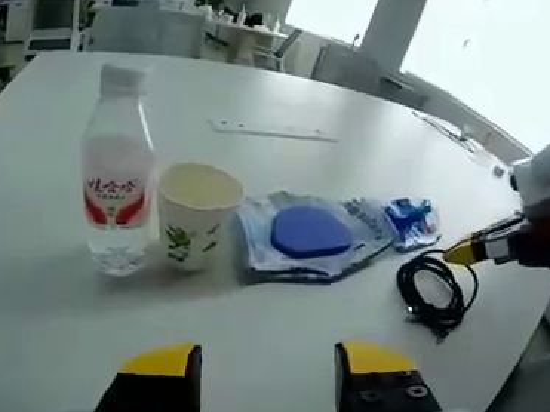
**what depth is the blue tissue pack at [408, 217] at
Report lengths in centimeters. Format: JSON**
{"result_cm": 44.3}

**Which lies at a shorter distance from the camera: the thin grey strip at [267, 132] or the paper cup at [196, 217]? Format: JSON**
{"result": "paper cup"}

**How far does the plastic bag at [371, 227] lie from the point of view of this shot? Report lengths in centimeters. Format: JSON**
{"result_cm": 39.8}

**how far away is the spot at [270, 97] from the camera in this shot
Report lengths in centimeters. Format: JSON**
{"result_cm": 82.6}

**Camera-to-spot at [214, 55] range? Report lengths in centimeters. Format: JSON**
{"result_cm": 391.1}

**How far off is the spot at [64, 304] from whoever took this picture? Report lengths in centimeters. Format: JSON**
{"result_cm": 20.1}

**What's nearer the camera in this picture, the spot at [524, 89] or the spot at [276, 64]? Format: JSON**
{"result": "spot at [524, 89]"}

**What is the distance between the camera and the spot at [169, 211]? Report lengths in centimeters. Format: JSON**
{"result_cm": 23.4}

